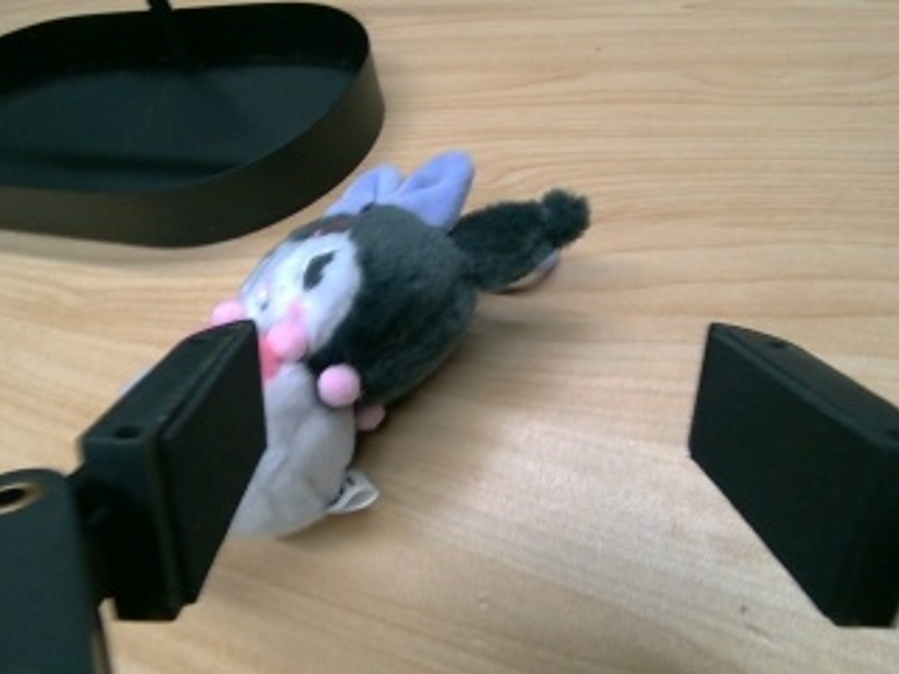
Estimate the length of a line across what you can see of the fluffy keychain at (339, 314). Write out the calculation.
Real span ≈ 5.2 cm
Edge pixels: (268, 259), (423, 380)
Apparent span = sqrt((423 - 268)^2 + (380 - 259)^2) = 197 px
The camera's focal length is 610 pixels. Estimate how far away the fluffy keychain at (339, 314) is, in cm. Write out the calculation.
Depth = focal length * real span / apparent span = 610 * 5.2 / 197 = 16.1 cm
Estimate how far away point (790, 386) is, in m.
0.075
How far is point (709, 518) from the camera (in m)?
0.147
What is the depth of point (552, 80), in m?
0.281
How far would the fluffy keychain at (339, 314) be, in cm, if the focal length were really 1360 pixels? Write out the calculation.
Depth = focal length * real span / apparent span = 1360 * 5.2 / 197 = 35.9 cm
